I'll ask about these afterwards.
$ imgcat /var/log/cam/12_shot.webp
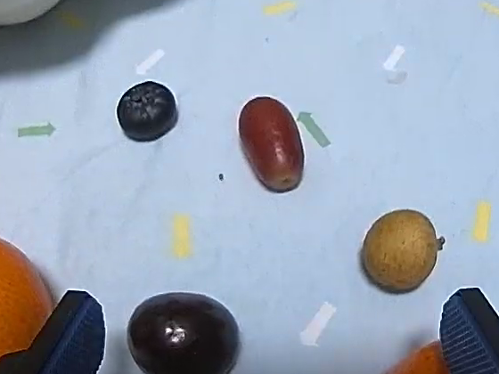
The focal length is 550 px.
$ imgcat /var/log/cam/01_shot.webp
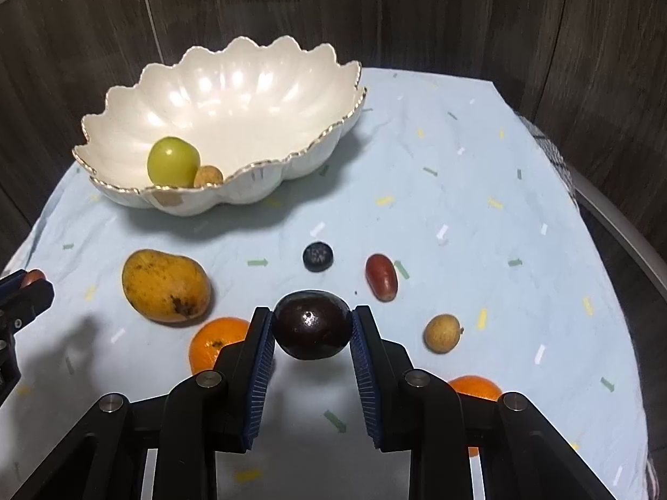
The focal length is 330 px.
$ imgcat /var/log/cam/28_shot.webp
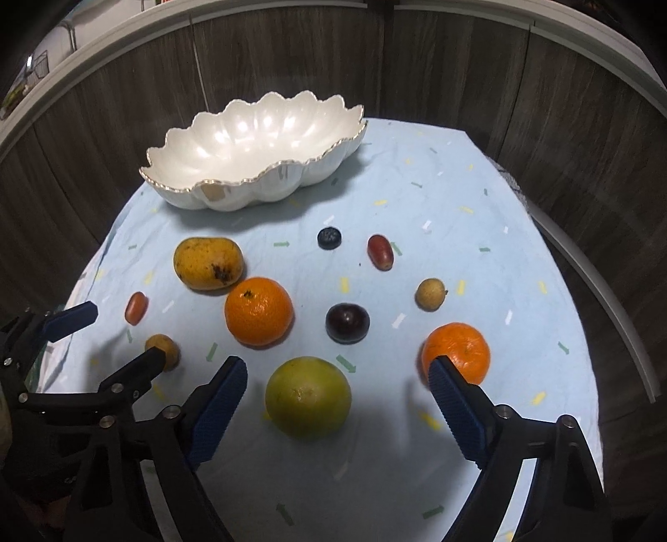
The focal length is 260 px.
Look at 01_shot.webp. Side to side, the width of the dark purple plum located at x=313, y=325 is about 2.7 cm.
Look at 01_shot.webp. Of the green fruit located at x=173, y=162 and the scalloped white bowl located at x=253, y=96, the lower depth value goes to the green fruit.
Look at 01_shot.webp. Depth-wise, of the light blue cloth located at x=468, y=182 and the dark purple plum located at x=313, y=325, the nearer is the dark purple plum.
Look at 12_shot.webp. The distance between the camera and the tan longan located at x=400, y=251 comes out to 14.7 cm.
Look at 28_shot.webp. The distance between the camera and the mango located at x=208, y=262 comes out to 17.5 cm.
